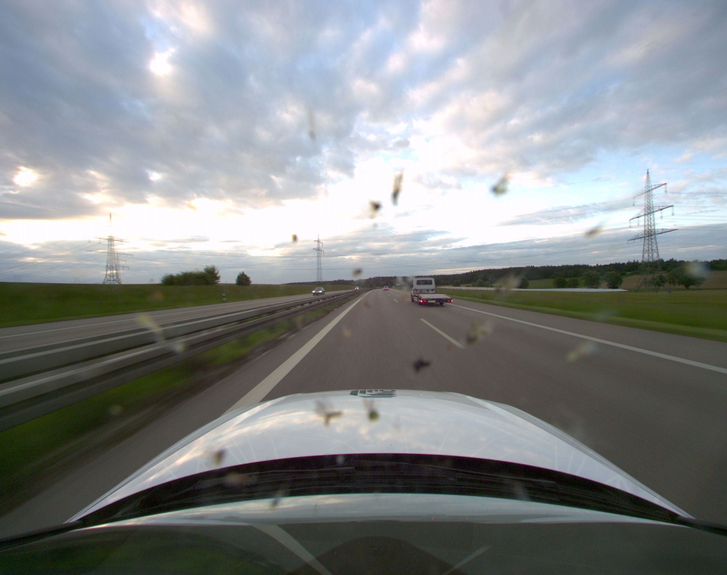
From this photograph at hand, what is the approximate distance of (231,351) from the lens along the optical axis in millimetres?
6312

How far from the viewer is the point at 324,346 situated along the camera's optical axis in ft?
23.4

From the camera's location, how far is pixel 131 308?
78.1 feet

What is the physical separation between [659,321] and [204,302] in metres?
37.7

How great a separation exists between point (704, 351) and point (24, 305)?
104 feet

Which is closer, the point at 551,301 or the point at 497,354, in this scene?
the point at 497,354

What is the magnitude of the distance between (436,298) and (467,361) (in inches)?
525

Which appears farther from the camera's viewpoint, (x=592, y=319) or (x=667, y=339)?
(x=592, y=319)

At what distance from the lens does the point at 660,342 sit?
23.1ft

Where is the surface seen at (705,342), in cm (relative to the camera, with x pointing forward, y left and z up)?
(690, -865, -137)

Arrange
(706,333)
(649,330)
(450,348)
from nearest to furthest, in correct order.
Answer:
(450,348) → (706,333) → (649,330)

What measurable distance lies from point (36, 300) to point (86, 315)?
5160mm

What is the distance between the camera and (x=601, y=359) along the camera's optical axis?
216 inches

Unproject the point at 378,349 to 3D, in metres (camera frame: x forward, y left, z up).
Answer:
(6.64, -0.36, -1.45)

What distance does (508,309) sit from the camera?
16634 millimetres

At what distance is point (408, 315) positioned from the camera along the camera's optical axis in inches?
563

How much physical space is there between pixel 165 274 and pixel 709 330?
52624mm

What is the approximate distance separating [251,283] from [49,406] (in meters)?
68.7

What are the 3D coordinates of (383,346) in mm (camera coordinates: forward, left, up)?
(7055, -513, -1459)

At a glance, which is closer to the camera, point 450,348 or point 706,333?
point 450,348

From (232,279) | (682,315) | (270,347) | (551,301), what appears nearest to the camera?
(270,347)

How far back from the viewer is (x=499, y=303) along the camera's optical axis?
20873mm

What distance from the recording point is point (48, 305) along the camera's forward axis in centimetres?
1960
